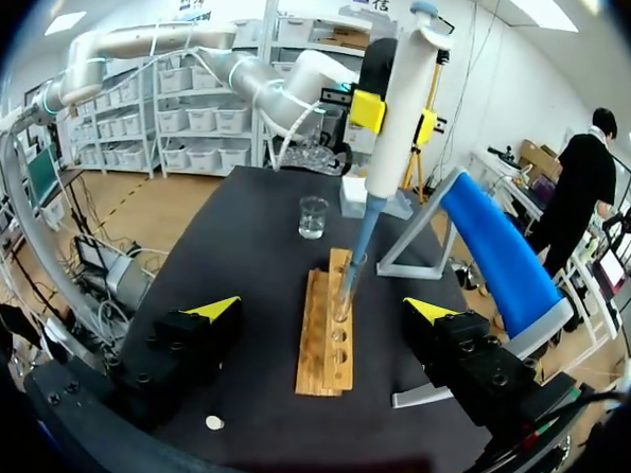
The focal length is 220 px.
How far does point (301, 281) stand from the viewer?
438 mm

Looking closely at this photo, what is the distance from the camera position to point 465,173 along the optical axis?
29.4cm

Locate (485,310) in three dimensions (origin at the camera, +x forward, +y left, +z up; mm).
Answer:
(1269, -1271, -586)

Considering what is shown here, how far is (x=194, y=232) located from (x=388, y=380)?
52.0 cm

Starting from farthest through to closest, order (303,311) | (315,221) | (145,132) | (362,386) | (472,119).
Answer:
(472,119)
(145,132)
(315,221)
(303,311)
(362,386)

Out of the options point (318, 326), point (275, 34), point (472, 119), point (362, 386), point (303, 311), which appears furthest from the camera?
point (472, 119)

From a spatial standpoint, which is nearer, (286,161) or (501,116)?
(286,161)

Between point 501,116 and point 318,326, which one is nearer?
point 318,326

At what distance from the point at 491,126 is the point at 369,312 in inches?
114.66

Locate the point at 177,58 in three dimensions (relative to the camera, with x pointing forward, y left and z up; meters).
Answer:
(1.533, 1.584, 1.937)

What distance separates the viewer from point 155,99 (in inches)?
58.34

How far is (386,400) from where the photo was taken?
267 millimetres

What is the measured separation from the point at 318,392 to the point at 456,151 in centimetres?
281.0

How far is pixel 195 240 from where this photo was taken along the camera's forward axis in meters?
0.480

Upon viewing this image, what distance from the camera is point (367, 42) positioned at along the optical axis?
133.5 cm

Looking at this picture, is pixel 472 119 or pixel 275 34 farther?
pixel 472 119

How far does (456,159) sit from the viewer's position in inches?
87.49

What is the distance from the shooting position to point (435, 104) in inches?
72.25

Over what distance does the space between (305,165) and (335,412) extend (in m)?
1.478

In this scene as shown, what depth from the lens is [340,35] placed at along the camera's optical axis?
1.330 metres

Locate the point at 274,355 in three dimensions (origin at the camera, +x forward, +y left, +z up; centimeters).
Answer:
(31.8, 6.7, -19.1)

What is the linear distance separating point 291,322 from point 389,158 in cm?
32.0

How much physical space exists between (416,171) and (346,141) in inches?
41.92
